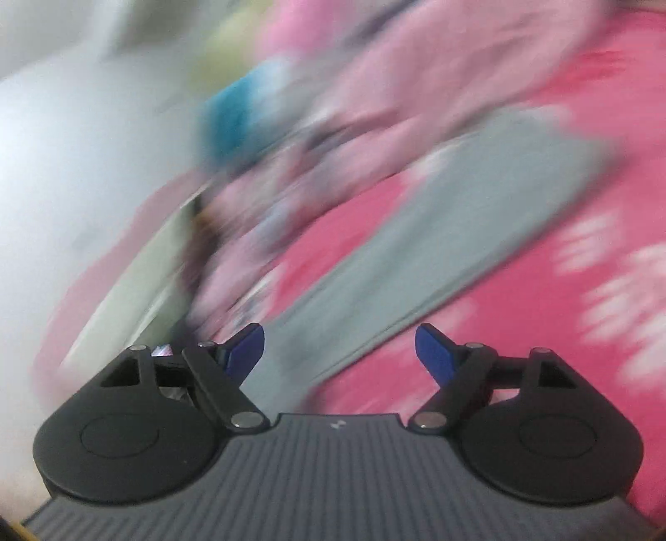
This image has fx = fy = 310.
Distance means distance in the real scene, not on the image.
Input: How far is pixel (374, 81) located from pixel (250, 208)?
Output: 22.7 inches
Input: How far is pixel (467, 139) located from pixel (487, 300)?
Output: 9.6 inches
Input: How far is pixel (366, 227) located from pixel (462, 58)?
Output: 11.9 inches
Input: I'd like the distance from the camera to pixel (374, 81).
Output: 19.4 inches
Input: I'd like the distance from the camera to pixel (250, 208).
Output: 36.7 inches
